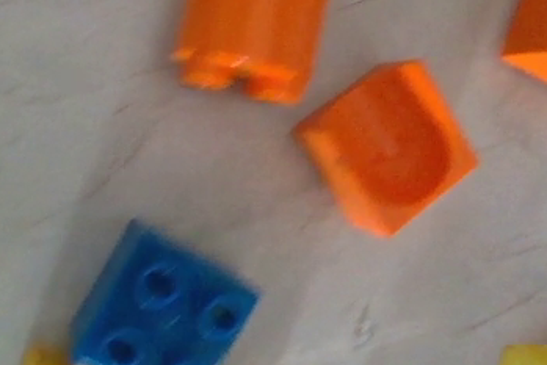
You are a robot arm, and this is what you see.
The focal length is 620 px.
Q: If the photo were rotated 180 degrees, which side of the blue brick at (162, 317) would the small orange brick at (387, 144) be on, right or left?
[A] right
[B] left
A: [B] left
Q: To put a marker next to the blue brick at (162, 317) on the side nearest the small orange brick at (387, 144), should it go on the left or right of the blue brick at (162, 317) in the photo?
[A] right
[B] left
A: [A] right
